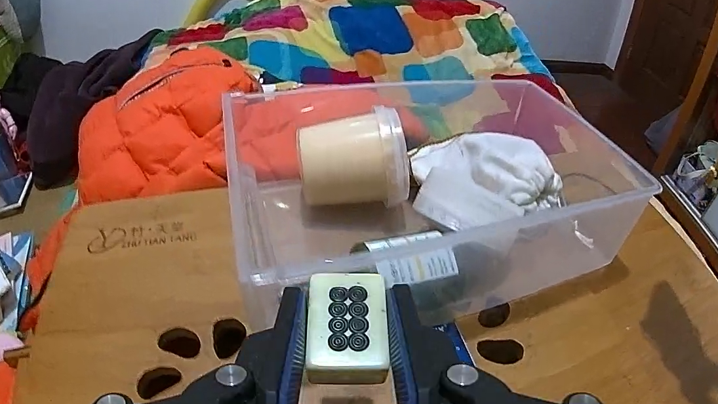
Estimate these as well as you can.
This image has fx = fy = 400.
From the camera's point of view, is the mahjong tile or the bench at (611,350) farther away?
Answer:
The bench sits farther back.
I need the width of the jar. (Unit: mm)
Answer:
It measures about 66 mm.
